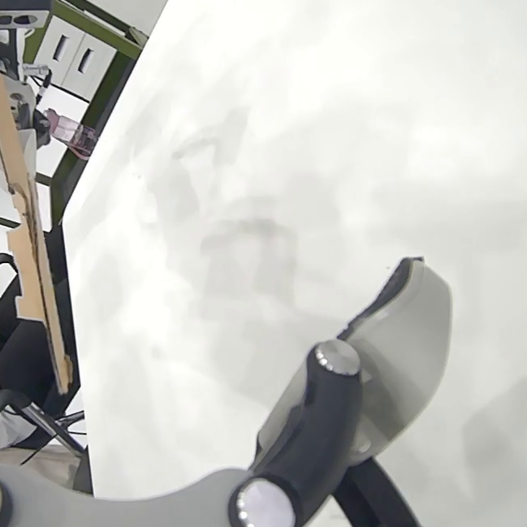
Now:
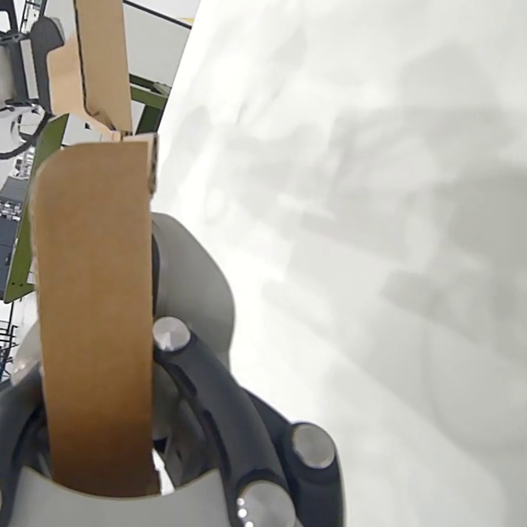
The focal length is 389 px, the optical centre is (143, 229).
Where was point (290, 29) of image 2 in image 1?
[259, 25]
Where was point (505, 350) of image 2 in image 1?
[348, 314]
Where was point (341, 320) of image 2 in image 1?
[249, 279]
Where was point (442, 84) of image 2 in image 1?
[356, 112]
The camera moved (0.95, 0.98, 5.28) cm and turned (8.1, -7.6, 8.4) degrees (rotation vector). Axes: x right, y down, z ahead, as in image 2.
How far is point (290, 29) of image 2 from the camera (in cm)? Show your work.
Match in image 1: (259, 25)
Lens distortion: small
Without the rotation = (259, 25) rotated by (-8.1, 7.6, -8.4) degrees = (281, 66)
Disparity in y = 66 - 29 = 37 px
Pixels from centre = 66 - 229 = -163 px
Depth = (focal length * move down - pixels from centre * move ahead) / disparity = (389 * 0.98 - (-163) * 5.28) / 37 = (381.22 - (-860.64)) / 37 = 1241.86 / 37 = 33.6 cm
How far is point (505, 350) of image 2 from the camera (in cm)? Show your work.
Match in image 1: (348, 314)
Lens distortion: too large to triangulate
Estimated depth ~ 15.6 cm
